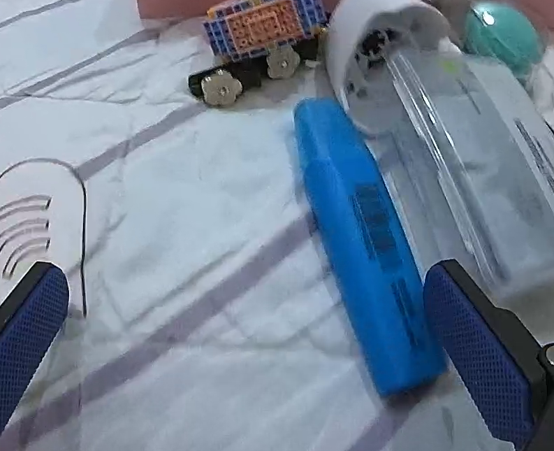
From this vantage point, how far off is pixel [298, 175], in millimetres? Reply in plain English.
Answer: From the viewpoint of this photo, pixel [298, 175] is 148 mm away.
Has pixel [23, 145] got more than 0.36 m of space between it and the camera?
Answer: No.
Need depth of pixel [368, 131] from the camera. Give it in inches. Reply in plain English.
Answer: Pixel [368, 131] appears at a camera distance of 6.3 in.
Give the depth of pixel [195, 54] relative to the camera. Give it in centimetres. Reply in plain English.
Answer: Measured from the camera, pixel [195, 54] is 18.1 cm away.
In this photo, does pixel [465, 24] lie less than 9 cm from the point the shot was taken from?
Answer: No.
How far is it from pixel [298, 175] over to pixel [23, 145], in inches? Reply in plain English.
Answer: The segment joining pixel [298, 175] and pixel [23, 145] has a length of 4.2 in.
